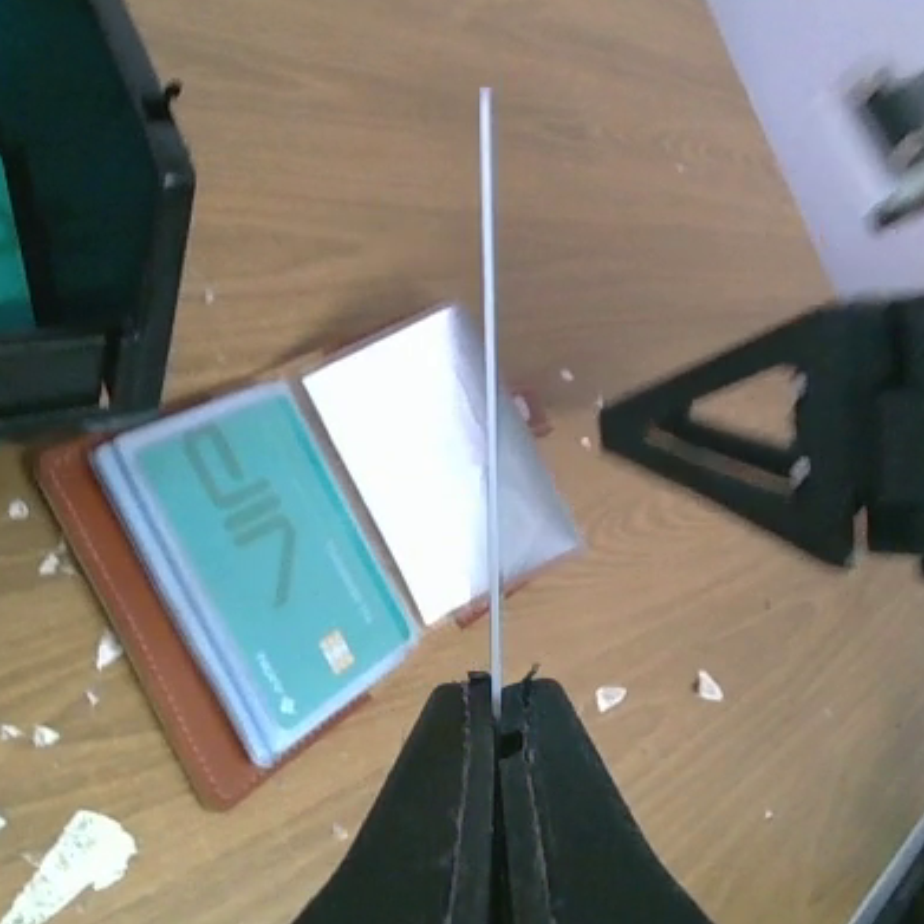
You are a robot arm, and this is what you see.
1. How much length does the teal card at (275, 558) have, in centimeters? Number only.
9.4
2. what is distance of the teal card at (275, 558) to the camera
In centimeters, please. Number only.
26.4
